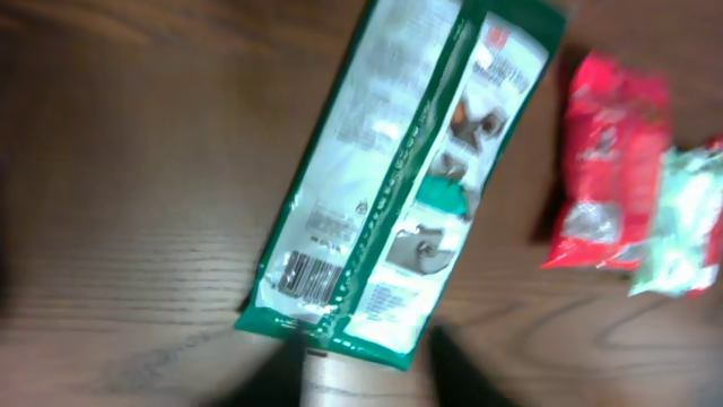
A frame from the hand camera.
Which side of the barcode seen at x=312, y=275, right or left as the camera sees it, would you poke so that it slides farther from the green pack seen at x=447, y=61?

Right

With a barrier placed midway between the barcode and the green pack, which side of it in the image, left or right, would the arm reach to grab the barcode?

Left

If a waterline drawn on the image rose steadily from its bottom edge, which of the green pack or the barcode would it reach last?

The green pack

